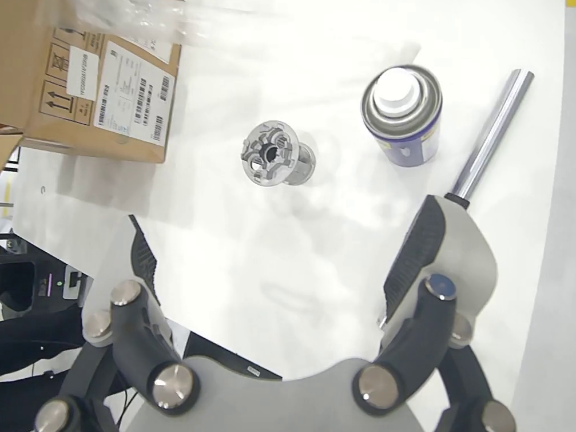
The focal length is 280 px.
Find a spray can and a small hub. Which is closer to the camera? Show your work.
Spray can: at (405, 124), depth ≈ 15.3 cm
Small hub: at (274, 154), depth ≈ 24.0 cm
Compare the depths: 15.3 < 24.0
Answer: spray can
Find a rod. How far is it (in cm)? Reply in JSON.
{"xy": [493, 129], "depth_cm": 20.6}
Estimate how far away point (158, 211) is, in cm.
39.2
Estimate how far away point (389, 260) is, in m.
0.241
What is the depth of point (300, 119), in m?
0.295
